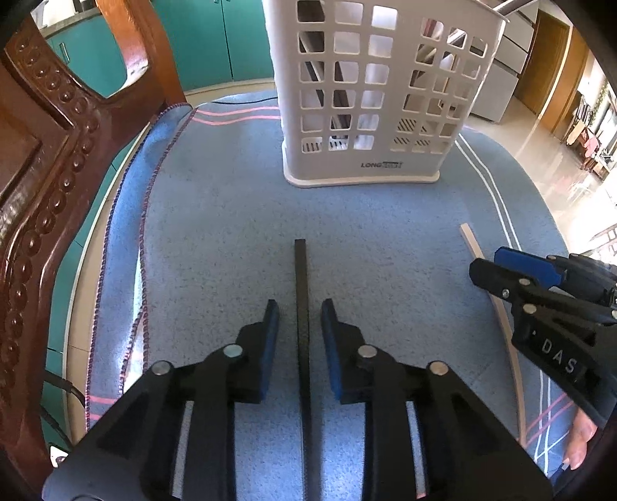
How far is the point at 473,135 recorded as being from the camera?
0.204 m

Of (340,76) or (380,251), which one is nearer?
(340,76)

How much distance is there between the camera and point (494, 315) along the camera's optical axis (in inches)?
4.47

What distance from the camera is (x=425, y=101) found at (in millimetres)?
110

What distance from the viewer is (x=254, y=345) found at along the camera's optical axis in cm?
8.6

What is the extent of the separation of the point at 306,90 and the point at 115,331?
182mm

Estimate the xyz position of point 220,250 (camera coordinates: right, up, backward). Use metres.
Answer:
(-0.048, -0.001, -0.142)

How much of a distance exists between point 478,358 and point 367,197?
0.445 feet

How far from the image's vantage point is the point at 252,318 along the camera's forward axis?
4.83 inches

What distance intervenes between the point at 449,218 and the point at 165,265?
20.2 centimetres

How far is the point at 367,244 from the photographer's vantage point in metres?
0.145

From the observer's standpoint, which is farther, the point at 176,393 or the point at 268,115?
the point at 268,115

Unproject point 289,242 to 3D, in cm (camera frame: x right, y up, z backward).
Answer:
(-0.5, 0.3, -14.6)

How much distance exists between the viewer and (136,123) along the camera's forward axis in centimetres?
12.6

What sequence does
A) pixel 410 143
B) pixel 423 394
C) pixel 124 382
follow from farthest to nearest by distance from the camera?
pixel 410 143 → pixel 124 382 → pixel 423 394

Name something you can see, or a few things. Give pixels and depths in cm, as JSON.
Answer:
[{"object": "white perforated utensil basket", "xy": [377, 100], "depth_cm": 11.2}, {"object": "beige chopstick", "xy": [472, 241], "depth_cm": 14.0}, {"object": "blue cloth", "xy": [216, 216], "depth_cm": 15.4}, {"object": "black chopstick", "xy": [301, 285], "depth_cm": 13.1}]

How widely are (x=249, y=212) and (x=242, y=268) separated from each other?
41 mm

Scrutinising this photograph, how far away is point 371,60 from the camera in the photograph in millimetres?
89
